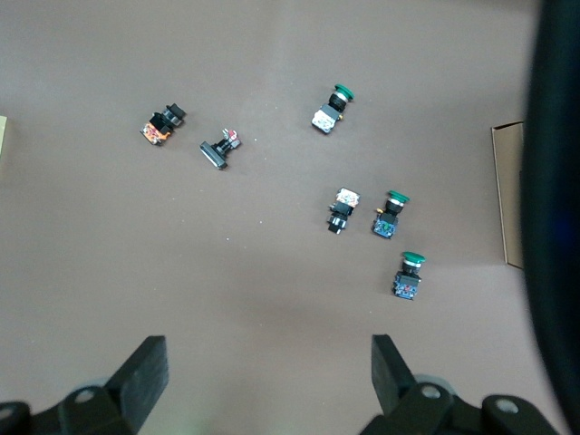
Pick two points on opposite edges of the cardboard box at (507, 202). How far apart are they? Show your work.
Physical size ≈ 24.2 cm
Edges: (507, 124), (507, 263)
Size in pixels = 263 - 124 = 139 px
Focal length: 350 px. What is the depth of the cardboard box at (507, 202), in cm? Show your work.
Depth = focal length · physical size / size in pixels = 350 · 24.2 / 139 = 60.9 cm
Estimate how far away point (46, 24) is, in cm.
60.9
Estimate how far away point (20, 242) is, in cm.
65.0
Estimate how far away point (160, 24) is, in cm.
60.5
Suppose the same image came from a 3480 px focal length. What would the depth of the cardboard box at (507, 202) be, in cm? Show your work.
Depth = focal length · physical size / size in pixels = 3480 · 24.2 / 139 = 605.9 cm
